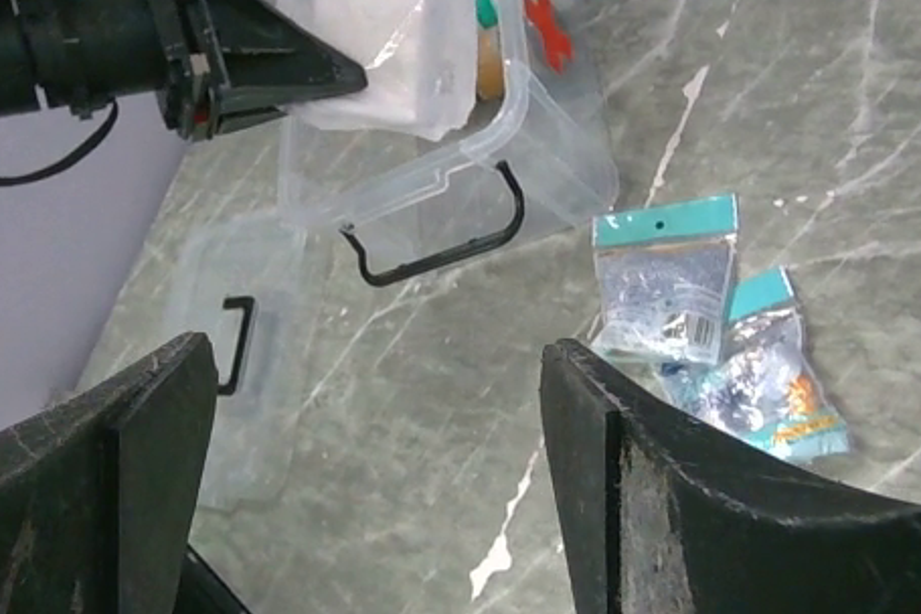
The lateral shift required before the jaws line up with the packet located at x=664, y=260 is 13.8 cm to the right.
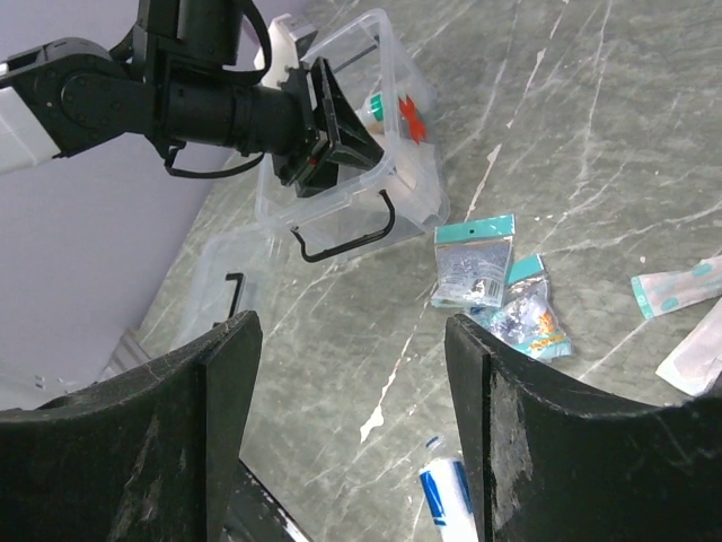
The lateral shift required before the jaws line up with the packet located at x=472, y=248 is 9.8 cm to the right.
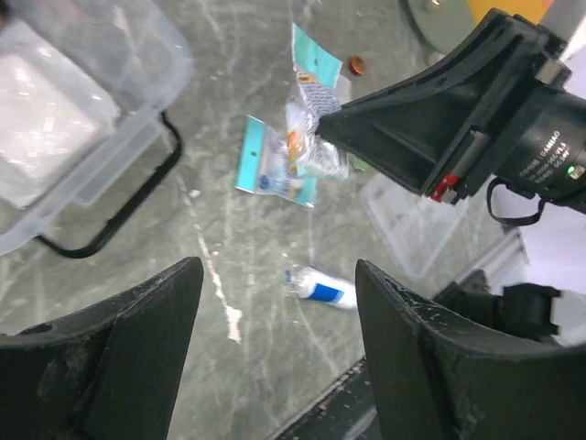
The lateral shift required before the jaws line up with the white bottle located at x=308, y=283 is 1.4 cm to the right.
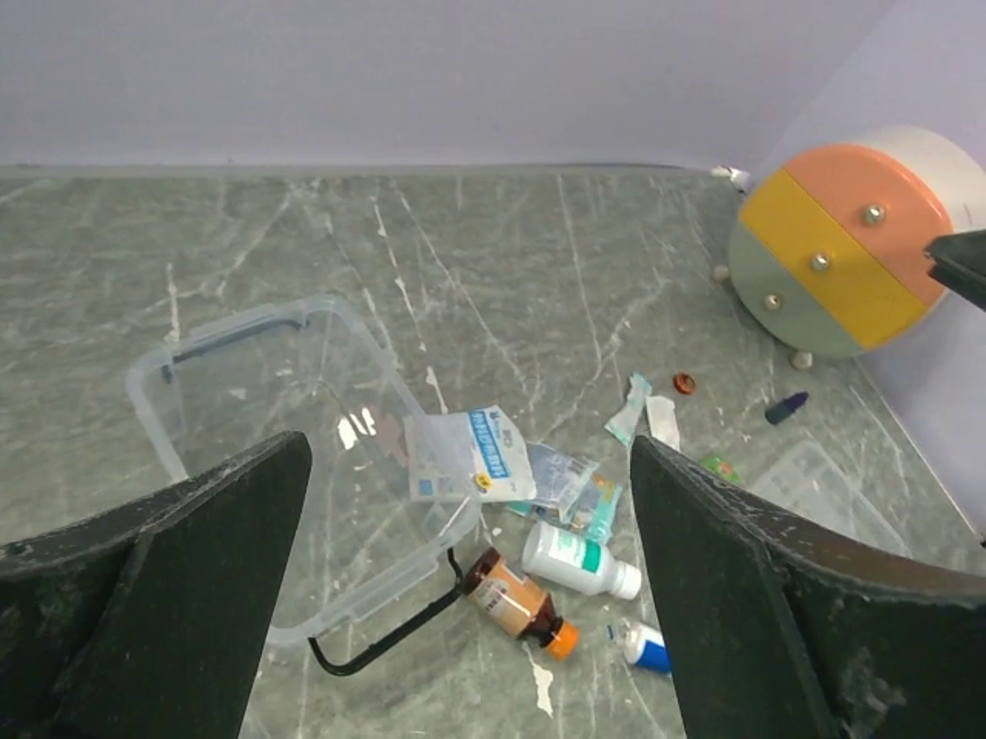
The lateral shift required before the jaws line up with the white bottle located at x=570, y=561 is 6.3 cm to the right.
